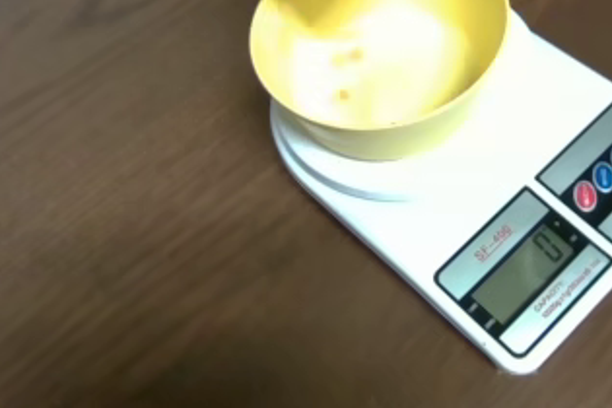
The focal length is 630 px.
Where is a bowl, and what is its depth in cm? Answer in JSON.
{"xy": [374, 57], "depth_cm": 32.1}
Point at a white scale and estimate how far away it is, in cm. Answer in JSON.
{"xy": [515, 216], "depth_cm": 30.4}
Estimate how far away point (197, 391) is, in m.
0.305
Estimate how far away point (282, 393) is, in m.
0.299
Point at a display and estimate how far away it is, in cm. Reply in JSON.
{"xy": [541, 255], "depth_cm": 29.6}
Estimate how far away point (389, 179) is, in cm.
30.4
